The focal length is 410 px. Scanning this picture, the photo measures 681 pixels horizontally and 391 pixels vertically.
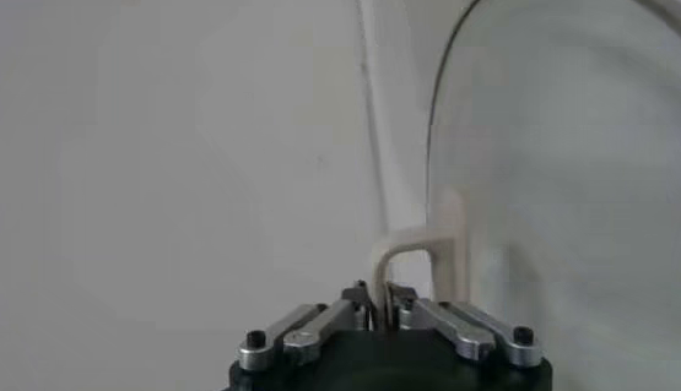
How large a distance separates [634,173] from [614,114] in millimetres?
22

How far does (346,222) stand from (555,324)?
1.192 feet

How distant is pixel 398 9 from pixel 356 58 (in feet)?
0.515

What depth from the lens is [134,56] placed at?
47.4 centimetres

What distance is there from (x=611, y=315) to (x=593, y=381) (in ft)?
0.125

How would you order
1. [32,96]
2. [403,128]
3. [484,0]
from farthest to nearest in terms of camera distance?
1. [32,96]
2. [403,128]
3. [484,0]

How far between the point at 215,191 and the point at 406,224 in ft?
0.795

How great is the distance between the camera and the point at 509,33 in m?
0.196

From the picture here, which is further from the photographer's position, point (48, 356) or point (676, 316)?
point (48, 356)

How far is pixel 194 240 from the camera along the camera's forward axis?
1.699 feet

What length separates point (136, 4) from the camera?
0.465 meters

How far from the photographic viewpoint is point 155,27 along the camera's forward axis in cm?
47.2

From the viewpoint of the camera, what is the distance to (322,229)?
542mm

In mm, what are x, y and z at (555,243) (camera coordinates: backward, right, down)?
(-188, 102, 23)

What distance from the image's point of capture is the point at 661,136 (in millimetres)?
127

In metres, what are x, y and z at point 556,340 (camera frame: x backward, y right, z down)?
(-0.199, 0.109, 0.073)

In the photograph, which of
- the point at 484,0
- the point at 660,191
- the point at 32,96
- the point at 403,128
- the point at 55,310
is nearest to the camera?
the point at 660,191

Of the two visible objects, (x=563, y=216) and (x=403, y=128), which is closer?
(x=563, y=216)

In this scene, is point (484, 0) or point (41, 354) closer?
point (484, 0)

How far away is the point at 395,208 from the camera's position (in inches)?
19.00

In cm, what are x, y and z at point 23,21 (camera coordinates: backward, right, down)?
(-45.2, -34.6, -19.0)

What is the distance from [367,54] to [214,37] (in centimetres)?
18.4

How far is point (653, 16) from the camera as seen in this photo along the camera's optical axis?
123 mm
